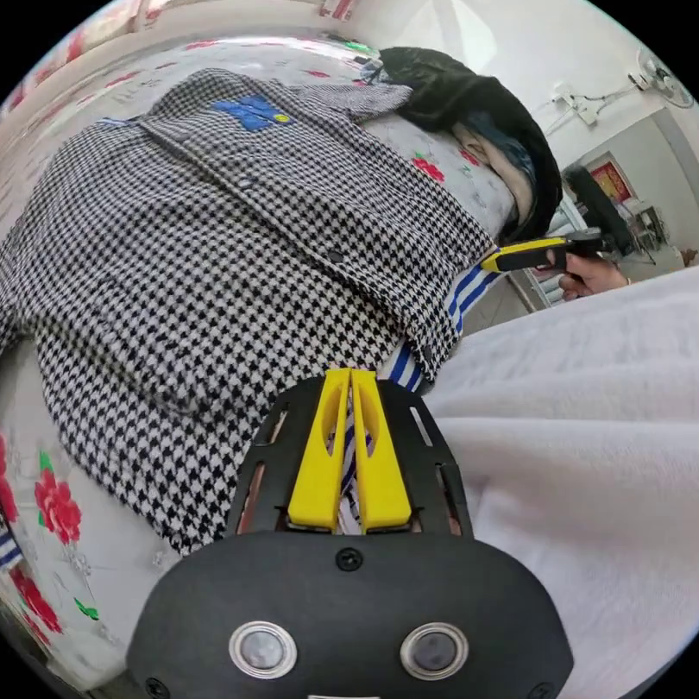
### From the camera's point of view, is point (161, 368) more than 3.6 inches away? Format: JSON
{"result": true}

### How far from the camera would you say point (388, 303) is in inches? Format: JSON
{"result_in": 10.2}

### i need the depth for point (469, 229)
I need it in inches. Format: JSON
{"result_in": 14.0}

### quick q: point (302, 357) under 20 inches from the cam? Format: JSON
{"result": true}

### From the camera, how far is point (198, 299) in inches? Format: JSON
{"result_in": 7.9}

